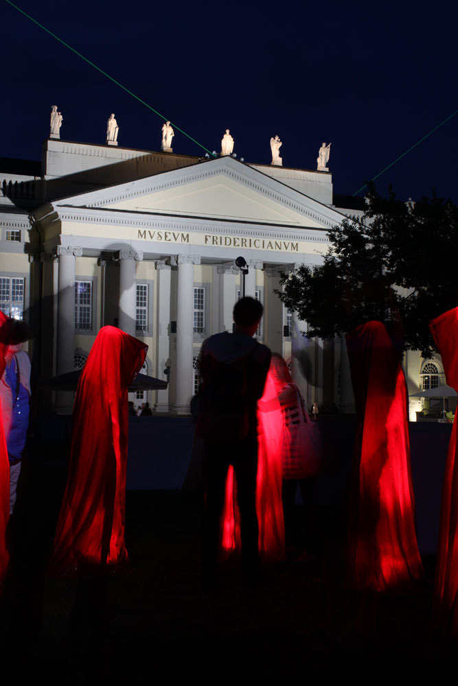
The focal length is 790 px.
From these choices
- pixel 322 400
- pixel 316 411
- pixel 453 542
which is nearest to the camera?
pixel 453 542

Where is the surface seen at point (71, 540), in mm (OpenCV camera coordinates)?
(-1358, 1704, 6820)

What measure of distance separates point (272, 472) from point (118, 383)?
1973 mm

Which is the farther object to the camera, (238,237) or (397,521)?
(238,237)

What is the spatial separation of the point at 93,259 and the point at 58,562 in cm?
3758

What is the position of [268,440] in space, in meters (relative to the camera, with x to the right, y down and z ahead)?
(0.39, 0.97, 7.81)

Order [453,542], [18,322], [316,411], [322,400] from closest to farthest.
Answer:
[453,542], [18,322], [316,411], [322,400]

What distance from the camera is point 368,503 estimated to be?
6.20 meters

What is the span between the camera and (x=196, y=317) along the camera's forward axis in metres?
45.5

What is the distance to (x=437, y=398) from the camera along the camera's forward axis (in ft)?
155

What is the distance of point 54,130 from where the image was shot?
4381 cm

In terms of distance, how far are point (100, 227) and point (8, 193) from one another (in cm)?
632

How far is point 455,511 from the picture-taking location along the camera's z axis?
5191mm

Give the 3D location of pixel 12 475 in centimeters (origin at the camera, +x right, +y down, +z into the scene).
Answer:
(-193, 119, 705)

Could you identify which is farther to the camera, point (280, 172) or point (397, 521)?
point (280, 172)

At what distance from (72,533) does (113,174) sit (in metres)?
39.8

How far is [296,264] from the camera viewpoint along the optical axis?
43.6 meters

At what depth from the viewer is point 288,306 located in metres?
36.5

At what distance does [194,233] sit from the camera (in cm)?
4169

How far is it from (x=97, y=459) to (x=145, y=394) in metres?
35.9

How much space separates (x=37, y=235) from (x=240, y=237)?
1093 centimetres

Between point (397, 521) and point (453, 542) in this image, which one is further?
point (397, 521)

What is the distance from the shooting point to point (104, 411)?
6.63m
